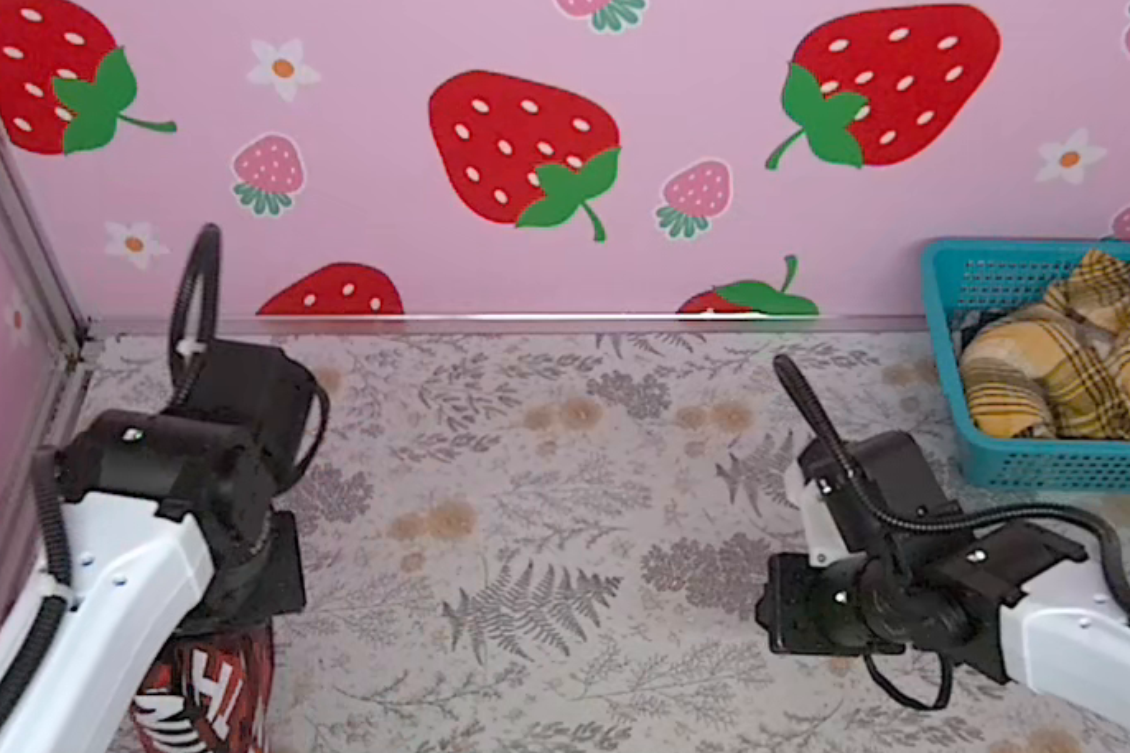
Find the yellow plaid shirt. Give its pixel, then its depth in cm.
(1112, 355), 107.6 cm
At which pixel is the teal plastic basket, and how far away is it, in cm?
(1066, 356), 106.1 cm
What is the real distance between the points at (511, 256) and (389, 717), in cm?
47.8
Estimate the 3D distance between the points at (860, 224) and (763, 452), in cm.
24.8
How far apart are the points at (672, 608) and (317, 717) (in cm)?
30.6
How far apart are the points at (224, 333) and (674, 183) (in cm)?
48.0
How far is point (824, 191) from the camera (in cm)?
114.9
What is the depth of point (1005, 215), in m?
1.182
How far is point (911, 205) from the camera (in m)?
1.155
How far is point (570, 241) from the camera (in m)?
1.181
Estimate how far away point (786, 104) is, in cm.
108.3
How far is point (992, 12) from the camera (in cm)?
101.3
